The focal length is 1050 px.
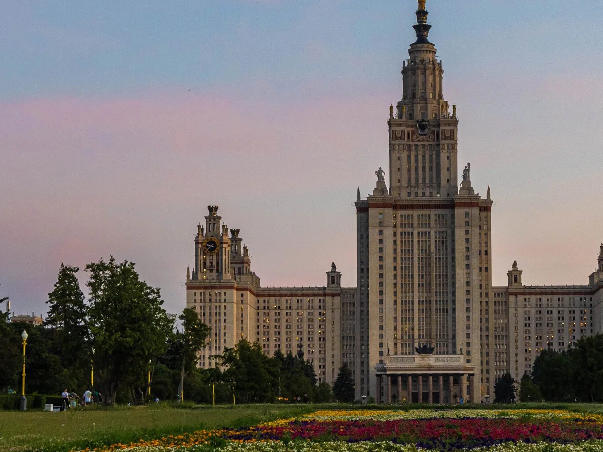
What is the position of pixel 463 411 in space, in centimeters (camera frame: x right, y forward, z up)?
(760, 4876, -868)

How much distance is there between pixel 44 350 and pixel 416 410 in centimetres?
3635

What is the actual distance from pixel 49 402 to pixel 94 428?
39.4 m

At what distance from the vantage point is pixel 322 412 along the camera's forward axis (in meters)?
46.1

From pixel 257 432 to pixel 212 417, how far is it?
410 inches

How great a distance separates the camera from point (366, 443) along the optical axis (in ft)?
68.1

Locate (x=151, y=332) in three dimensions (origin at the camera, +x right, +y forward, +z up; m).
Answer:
(-8.35, 60.13, -5.98)

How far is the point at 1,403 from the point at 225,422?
97.4ft

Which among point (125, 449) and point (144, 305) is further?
point (144, 305)

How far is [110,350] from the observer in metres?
59.0

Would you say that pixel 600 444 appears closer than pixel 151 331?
Yes

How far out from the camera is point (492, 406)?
61.7 m

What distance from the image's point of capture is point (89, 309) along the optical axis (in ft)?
201

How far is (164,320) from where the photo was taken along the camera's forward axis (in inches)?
2540

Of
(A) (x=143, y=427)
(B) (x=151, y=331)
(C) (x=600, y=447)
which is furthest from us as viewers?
(B) (x=151, y=331)

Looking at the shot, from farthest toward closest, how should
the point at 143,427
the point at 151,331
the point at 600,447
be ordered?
the point at 151,331 > the point at 143,427 > the point at 600,447

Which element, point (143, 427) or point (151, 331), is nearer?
point (143, 427)

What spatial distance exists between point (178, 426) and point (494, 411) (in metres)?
23.9

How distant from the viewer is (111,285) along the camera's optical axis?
60890 millimetres

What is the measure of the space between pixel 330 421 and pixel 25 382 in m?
43.7

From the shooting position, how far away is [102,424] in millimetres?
29089

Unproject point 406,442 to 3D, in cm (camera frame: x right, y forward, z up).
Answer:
(212, 2105, -435)

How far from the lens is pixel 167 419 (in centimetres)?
3323
